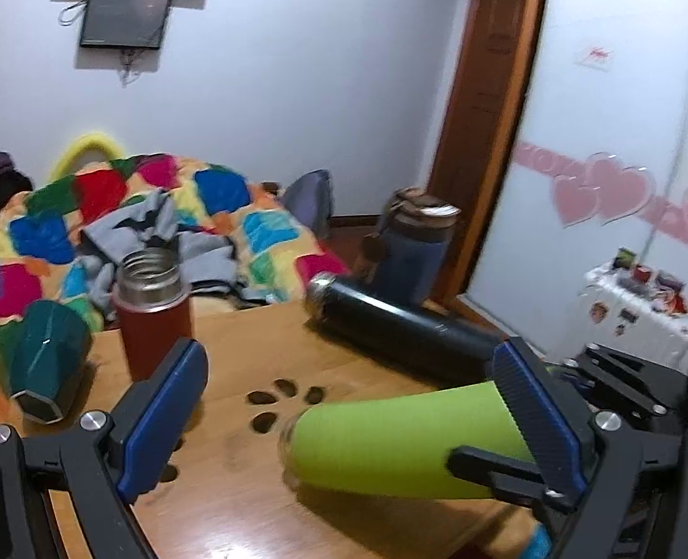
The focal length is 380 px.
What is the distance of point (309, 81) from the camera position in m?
1.876

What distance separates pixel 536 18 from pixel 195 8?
154.4 cm

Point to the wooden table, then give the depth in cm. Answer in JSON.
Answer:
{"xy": [240, 518], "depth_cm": 21.5}

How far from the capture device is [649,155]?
96.4cm

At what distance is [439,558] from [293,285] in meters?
0.613

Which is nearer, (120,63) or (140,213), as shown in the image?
(140,213)

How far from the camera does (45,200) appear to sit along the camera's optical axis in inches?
24.94

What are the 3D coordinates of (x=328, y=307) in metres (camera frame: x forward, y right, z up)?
(0.398, -0.016, -0.030)

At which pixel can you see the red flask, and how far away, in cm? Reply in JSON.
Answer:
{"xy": [154, 318], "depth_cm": 23.4}

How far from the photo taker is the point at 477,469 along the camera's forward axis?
13.7 centimetres

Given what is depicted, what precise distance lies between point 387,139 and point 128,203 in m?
1.970

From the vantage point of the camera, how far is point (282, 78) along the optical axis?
5.876 ft

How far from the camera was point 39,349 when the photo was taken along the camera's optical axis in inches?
8.77

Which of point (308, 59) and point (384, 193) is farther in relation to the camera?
point (384, 193)

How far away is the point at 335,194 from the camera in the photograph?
2380 millimetres

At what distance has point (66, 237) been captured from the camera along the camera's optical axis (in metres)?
0.652

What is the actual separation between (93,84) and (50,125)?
0.283 m

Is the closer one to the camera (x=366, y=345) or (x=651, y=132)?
(x=366, y=345)

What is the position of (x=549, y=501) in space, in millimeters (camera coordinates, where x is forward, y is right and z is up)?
(117, 81, -92)
